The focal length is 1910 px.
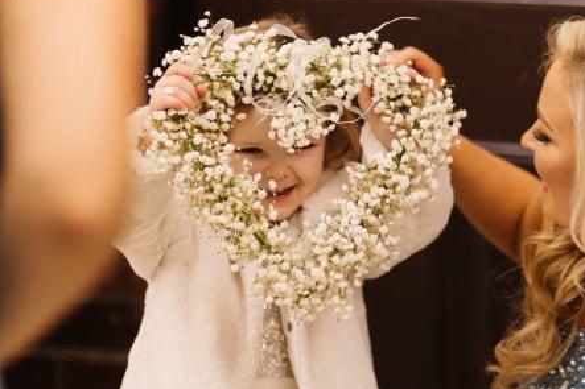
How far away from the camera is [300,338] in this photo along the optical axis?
2.56 m

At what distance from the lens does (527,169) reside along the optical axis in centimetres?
349

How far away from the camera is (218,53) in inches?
98.0

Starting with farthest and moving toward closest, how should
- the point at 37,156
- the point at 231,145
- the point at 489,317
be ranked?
1. the point at 489,317
2. the point at 231,145
3. the point at 37,156

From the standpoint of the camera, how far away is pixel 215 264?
8.42ft

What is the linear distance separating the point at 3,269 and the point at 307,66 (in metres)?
1.25

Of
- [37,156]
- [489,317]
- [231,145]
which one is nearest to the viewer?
[37,156]

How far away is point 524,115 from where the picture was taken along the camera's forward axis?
350 centimetres

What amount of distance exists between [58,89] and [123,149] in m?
0.06

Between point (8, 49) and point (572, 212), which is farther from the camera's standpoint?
point (572, 212)

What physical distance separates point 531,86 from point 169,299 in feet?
3.78

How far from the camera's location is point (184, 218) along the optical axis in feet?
8.44

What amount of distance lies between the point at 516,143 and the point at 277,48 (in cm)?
99

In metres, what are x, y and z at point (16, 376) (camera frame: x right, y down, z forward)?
(-0.59, 0.39, 4.09)

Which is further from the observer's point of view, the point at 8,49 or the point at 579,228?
the point at 579,228

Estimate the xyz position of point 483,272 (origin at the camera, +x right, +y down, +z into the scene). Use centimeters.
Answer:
(36, 15, 361)

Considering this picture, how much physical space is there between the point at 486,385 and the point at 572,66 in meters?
1.23

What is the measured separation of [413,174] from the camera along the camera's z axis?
250 cm

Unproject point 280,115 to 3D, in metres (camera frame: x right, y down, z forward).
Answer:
(-0.02, -0.10, 2.46)

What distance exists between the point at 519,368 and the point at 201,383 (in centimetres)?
45

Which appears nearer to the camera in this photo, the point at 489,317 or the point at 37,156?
the point at 37,156

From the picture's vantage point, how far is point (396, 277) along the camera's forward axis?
3.69 meters

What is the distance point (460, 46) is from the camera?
3542mm
